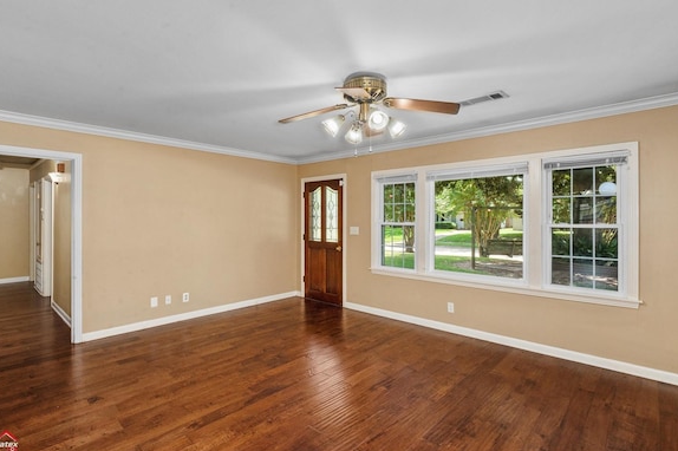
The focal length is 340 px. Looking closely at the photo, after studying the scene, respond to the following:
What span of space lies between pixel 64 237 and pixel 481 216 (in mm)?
5628

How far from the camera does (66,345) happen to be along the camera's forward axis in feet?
12.5

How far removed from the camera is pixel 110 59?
90.2 inches

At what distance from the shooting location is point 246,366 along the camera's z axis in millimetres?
3351

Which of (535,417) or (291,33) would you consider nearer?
(291,33)

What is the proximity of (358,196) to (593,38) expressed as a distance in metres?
3.60

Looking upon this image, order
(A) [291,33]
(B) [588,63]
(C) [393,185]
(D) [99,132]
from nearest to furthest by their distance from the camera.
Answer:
1. (A) [291,33]
2. (B) [588,63]
3. (D) [99,132]
4. (C) [393,185]

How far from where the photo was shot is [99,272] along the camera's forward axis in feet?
13.3

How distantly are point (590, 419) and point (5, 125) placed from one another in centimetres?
586

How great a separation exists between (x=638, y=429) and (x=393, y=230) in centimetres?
327

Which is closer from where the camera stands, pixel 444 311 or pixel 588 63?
pixel 588 63

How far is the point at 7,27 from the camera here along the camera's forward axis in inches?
74.6

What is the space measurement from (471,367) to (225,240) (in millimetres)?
3789

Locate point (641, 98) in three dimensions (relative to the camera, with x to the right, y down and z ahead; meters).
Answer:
(2.70, -1.13, 3.09)

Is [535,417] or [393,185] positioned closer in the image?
[535,417]

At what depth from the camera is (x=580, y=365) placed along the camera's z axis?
3.46m

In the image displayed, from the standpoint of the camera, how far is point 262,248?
228 inches

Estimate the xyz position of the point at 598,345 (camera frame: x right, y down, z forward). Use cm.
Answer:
(256, 119, 344)

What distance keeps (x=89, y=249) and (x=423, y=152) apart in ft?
14.3

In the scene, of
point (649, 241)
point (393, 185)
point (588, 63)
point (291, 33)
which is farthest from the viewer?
point (393, 185)

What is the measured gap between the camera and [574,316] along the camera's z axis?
3567 mm

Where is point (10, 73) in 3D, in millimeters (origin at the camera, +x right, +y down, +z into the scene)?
(-2452, -1131, 2493)

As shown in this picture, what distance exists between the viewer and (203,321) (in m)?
4.73
